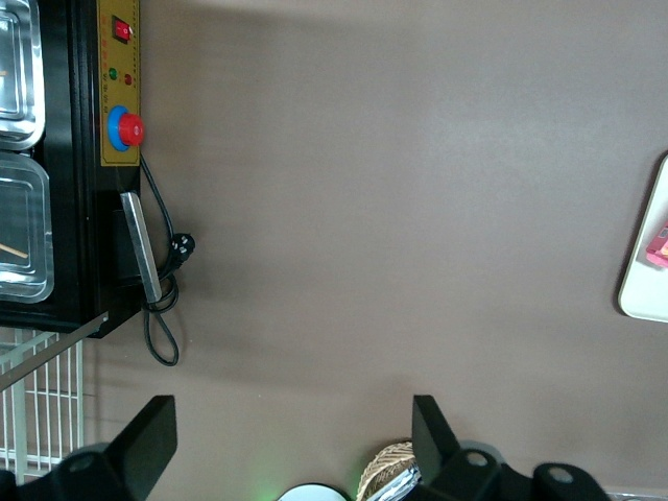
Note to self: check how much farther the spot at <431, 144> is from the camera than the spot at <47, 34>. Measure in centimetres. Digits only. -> 14.2
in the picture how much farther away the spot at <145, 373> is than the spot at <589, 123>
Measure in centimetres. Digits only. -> 12.1
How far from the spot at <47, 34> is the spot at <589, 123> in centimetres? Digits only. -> 67.2
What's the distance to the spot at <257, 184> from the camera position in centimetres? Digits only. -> 59.4
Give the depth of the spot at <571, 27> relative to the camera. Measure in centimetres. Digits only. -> 53.1
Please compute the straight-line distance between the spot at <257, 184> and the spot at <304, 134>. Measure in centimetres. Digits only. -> 10.0
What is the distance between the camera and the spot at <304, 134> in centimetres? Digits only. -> 57.6
